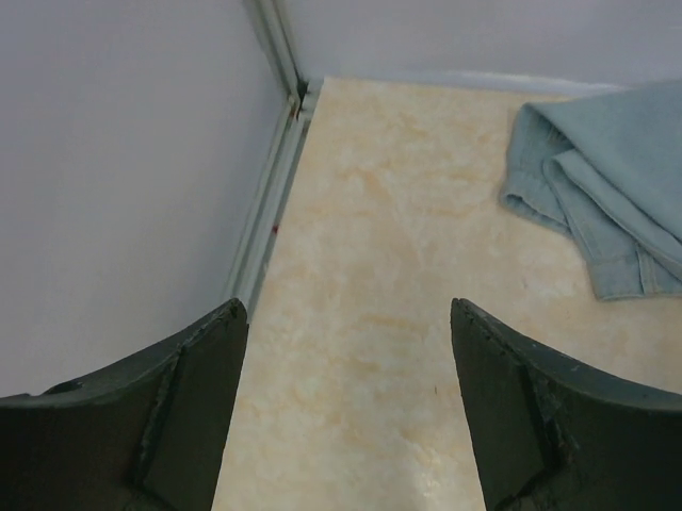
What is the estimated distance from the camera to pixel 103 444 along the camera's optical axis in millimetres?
64

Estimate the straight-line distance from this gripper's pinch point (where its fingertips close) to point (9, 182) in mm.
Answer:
241

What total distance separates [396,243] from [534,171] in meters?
0.178

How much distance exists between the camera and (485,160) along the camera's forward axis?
0.506m

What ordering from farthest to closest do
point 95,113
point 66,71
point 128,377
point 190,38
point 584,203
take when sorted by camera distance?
point 584,203 → point 190,38 → point 95,113 → point 66,71 → point 128,377

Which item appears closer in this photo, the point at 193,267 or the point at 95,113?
the point at 95,113

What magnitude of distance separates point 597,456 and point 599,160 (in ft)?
1.552

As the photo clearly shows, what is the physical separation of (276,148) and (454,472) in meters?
0.453

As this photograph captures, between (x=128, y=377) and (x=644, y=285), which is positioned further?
(x=644, y=285)

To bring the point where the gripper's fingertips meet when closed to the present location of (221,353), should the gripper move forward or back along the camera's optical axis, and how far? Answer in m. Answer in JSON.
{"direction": "back", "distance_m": 0.030}

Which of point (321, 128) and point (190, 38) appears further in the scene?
point (321, 128)

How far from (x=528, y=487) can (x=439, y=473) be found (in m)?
0.355

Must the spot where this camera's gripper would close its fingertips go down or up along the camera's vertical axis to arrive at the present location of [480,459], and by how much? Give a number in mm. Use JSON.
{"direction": "down", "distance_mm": 38}

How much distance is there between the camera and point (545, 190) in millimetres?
466

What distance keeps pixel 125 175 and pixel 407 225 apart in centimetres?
29.6

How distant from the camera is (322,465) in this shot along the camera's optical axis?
412 mm

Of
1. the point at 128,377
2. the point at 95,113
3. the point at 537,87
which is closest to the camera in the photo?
the point at 128,377

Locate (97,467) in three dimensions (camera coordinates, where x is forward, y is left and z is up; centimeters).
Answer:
(6.3, 3.8, -3.3)

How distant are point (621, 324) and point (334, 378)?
0.989 feet

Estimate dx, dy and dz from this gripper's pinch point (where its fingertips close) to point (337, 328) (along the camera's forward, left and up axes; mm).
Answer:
(309, 11, -60)

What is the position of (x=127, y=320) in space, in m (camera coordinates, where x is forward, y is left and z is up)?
(0.377, 0.200, -0.059)

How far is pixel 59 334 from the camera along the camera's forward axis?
12.08 inches

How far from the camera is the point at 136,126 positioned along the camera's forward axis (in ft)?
1.139

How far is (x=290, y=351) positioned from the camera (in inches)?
17.94

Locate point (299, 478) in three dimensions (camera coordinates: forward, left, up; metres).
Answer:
(0.411, 0.046, -0.221)

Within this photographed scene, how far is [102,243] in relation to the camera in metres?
0.333

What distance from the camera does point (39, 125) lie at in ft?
0.870
